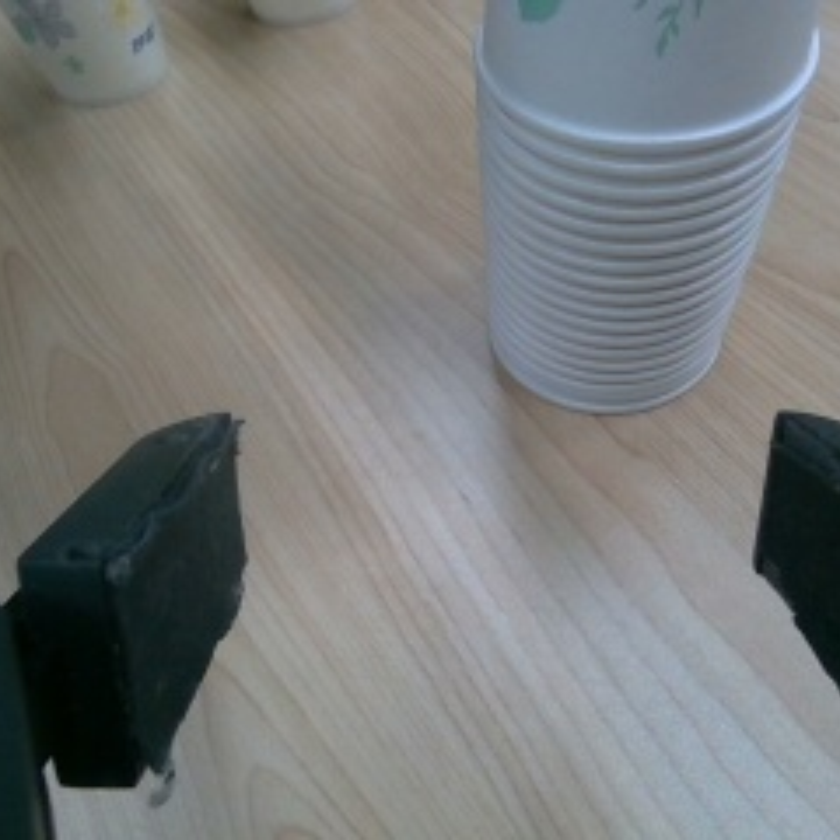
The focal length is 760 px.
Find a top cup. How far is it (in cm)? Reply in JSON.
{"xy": [670, 68], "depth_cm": 13.6}
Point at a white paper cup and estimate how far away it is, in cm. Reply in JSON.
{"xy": [92, 40], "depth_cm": 30.9}
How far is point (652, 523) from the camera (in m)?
0.20
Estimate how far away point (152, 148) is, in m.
0.31
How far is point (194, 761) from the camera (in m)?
0.18
